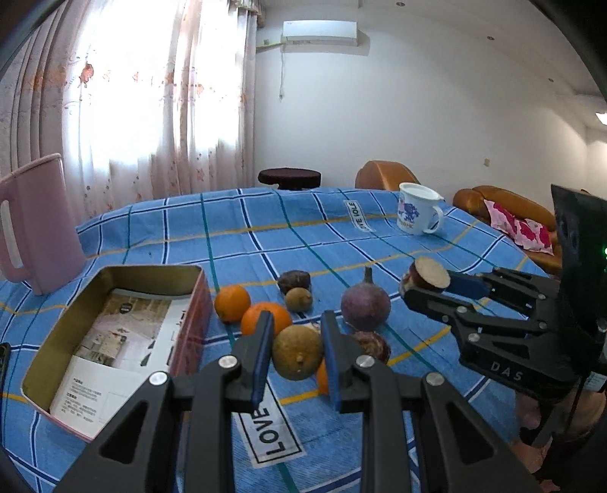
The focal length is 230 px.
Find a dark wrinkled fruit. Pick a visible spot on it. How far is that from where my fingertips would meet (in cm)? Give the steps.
Where the fingertips would meet: at (296, 319), depth ≈ 13.1 cm
Dark wrinkled fruit: at (291, 280), depth ≈ 26.4 cm
Forward = object depth - fingertip depth = 26.4 - 13.1 = 13.3 cm
Right of the fingertips ≈ -0.5 cm
Down from the fingertips ≈ -1.1 cm
Total distance = √(forward² + right² + down²) = √(13.3² + (-0.5)² + (-1.1)²) = 13.4 cm
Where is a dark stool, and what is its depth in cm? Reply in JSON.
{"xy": [289, 178], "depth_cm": 204.3}
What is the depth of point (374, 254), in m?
0.371
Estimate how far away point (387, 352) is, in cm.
17.3
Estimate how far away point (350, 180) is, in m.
2.457
